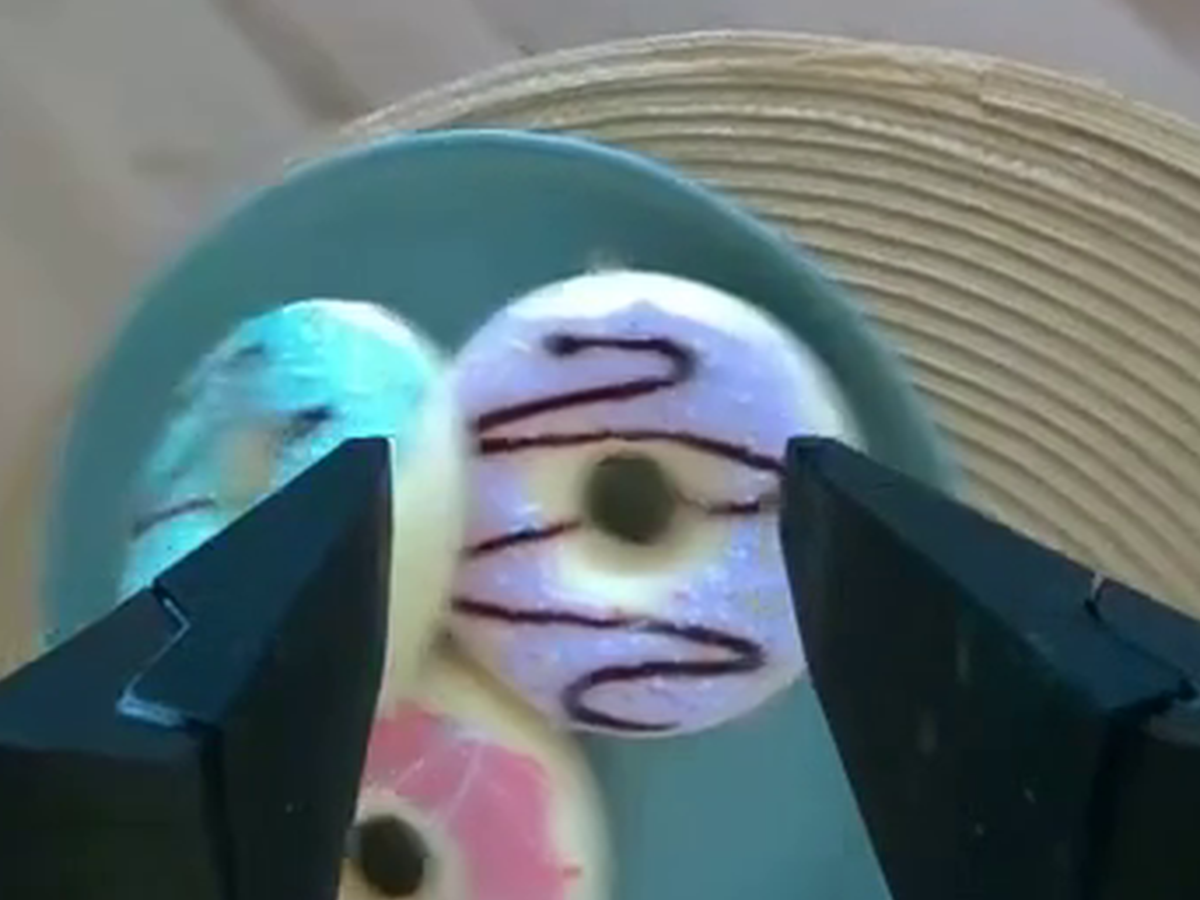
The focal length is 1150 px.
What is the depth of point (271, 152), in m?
0.248
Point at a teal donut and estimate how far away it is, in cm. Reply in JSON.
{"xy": [264, 439], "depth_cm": 19.8}
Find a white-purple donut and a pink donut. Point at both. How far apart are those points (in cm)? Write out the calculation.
White-purple donut: pixel (610, 523), depth ≈ 20.7 cm
Pink donut: pixel (421, 856), depth ≈ 21.0 cm
Offset in the image plane ≈ 7.1 cm
Depth offset = 21.0 - 20.7 = 0.3 cm
Total distance = √(offset in the image plane² + depth offset²) = √(7.1² + 0.3²) = 7.1 cm
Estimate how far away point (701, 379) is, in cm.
19.5
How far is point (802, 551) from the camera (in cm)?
10.2
